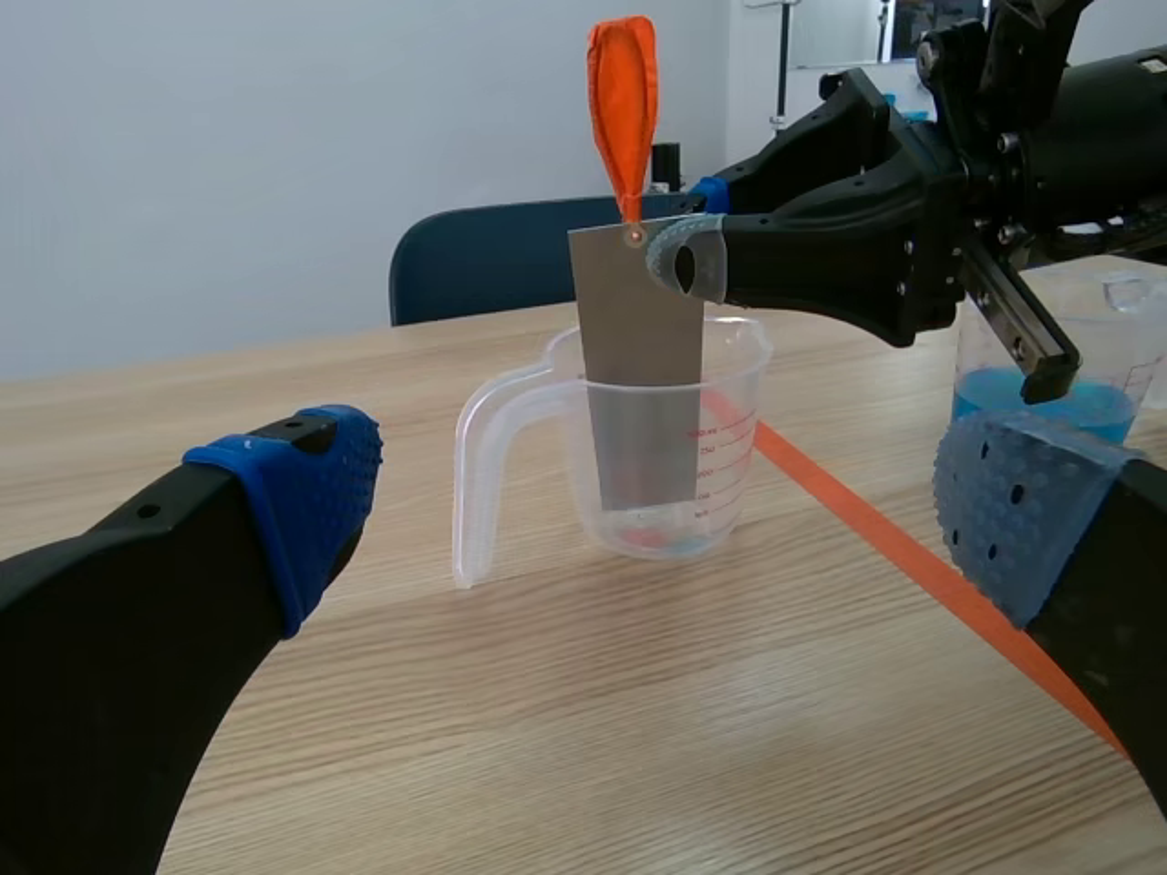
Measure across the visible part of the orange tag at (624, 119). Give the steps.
True size ≈ 1.7 cm
Opposite edges: (591, 122), (657, 118)
Size in pixels = √((657 - 591)² + (122 - 118)²) = 66 px
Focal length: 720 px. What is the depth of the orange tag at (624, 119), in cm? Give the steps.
Depth = focal length × true size / size in pixels = 720 × 1.7 / 66 = 18.5 cm
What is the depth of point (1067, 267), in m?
0.368
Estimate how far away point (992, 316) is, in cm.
19.1
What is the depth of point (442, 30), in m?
1.264
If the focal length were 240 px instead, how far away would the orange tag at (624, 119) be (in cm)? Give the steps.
Depth = focal length × true size / size in pixels = 240 × 1.7 / 66 = 6.2 cm
